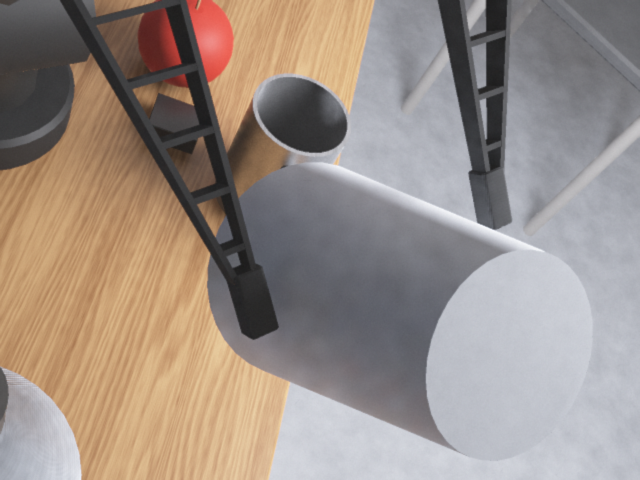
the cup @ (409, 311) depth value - 21.9 cm
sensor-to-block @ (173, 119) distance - 67.3 cm
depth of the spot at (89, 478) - 52.7 cm
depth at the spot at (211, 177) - 68.1 cm
